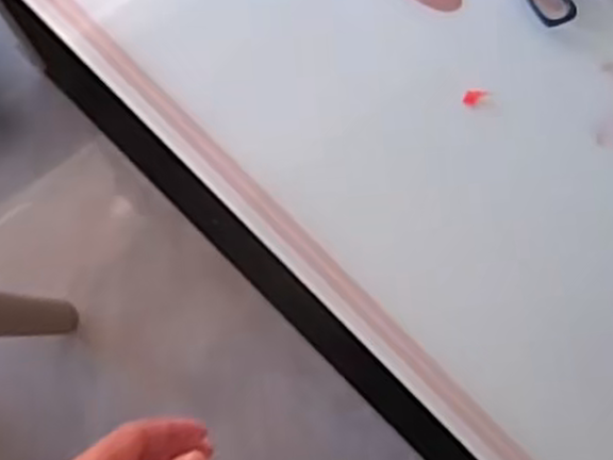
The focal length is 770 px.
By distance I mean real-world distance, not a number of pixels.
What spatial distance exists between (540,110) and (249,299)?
74.4cm

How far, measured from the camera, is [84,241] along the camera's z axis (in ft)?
4.719

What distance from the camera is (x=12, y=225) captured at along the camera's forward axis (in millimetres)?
1453

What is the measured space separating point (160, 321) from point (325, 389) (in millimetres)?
311

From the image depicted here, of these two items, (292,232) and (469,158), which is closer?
(292,232)

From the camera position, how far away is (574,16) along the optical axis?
732 mm

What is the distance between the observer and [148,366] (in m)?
1.408

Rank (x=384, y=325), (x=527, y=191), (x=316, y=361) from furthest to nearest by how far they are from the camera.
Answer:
(x=316, y=361) → (x=527, y=191) → (x=384, y=325)

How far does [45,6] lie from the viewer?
73.6 centimetres

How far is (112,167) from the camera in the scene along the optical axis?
4.711 feet

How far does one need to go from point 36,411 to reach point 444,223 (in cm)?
86.8

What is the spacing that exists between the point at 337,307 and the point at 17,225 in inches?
36.57

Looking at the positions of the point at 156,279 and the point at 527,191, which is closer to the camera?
the point at 527,191

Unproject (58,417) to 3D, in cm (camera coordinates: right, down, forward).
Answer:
(-40.2, 30.8, 140.3)

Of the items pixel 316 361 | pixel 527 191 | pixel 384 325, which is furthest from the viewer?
pixel 316 361

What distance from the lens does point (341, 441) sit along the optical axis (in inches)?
52.14

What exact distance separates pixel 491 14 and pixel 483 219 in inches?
8.55

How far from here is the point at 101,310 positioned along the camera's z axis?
1.420 meters

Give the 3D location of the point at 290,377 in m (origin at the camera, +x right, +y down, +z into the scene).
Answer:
(-0.022, 0.245, 1.348)

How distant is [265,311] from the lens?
136.5 centimetres

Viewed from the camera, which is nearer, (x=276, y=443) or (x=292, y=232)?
(x=292, y=232)

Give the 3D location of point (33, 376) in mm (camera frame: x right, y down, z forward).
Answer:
(-445, 240, 1410)

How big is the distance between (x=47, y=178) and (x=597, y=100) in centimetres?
104.3
